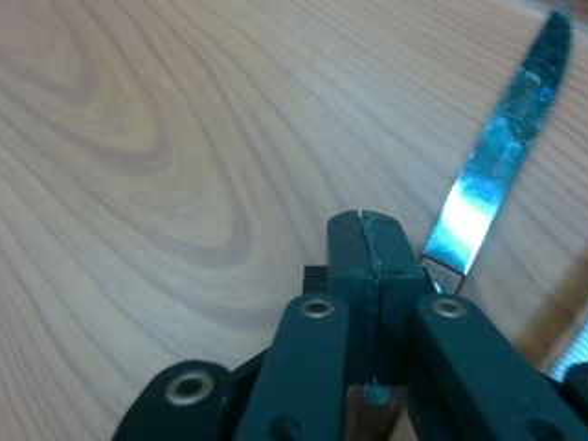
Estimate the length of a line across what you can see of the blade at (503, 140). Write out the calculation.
Actual size ≈ 1.4 cm
Endpoints: (484, 131), (526, 152)
Size in the image = sqrt((526 - 484)^2 + (152 - 131)^2) = 47 px
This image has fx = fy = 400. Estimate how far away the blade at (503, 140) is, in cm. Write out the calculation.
Depth = focal length * actual size / size in the image = 400 * 1.4 / 47 = 11.9 cm
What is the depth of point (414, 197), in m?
0.122
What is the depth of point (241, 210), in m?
0.126
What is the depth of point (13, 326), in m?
0.121
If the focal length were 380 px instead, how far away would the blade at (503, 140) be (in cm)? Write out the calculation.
Depth = focal length * actual size / size in the image = 380 * 1.4 / 47 = 11.3 cm
